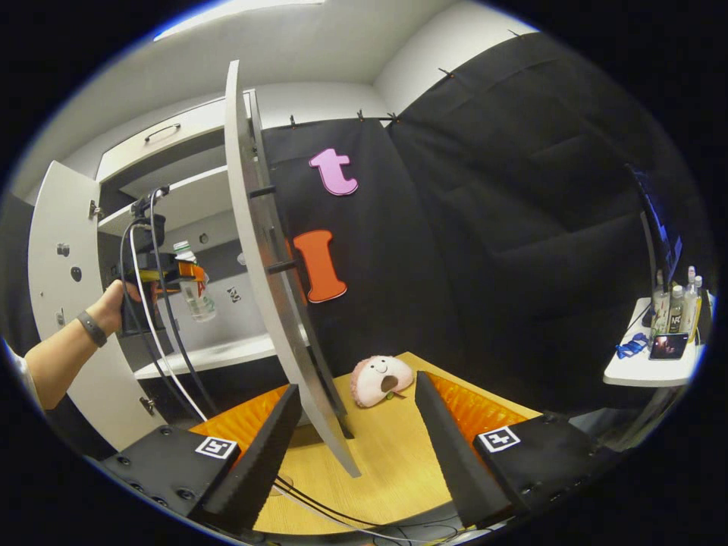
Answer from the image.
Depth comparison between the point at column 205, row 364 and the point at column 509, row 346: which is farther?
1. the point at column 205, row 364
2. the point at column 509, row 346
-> 2.
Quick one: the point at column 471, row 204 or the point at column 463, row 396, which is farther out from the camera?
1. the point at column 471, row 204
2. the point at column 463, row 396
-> 1.
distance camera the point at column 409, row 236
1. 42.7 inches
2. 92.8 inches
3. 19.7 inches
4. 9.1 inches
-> 1.
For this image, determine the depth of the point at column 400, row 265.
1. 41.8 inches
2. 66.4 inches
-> 1.
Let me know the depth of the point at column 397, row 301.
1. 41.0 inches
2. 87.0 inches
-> 1.
